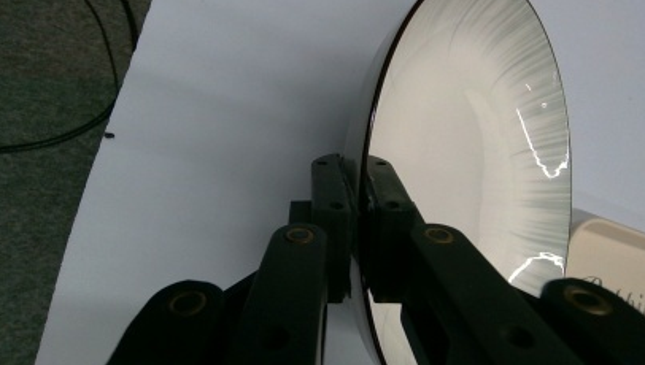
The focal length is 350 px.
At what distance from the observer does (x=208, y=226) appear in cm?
13.8

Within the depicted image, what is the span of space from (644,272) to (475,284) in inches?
11.04

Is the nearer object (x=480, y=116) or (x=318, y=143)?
(x=318, y=143)

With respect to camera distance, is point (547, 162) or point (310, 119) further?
point (547, 162)

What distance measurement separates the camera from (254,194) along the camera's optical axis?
146 mm

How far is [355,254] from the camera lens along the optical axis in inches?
3.58

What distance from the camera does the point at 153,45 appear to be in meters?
0.136

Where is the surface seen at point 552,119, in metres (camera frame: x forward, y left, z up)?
(0.186, -0.125, 0.034)

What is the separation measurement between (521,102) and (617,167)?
0.124 meters

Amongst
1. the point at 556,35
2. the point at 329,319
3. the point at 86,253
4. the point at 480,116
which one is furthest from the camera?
the point at 556,35

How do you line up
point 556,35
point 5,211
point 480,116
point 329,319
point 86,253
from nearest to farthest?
point 86,253, point 329,319, point 480,116, point 556,35, point 5,211

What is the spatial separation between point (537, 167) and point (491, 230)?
0.145ft

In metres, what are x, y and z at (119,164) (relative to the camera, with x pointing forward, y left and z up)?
(0.129, 0.076, 0.007)

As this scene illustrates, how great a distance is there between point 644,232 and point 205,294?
0.295m

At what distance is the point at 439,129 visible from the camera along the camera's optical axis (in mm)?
180

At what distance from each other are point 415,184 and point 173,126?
115 millimetres

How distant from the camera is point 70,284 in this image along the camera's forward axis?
0.120m

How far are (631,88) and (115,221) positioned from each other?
344 millimetres

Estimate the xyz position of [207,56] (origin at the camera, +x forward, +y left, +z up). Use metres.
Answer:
(0.143, 0.048, 0.052)

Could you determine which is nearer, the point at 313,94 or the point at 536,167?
the point at 313,94

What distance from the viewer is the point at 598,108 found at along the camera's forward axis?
23.8 centimetres

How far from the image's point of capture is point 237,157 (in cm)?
14.4

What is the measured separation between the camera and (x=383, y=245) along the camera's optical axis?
81mm
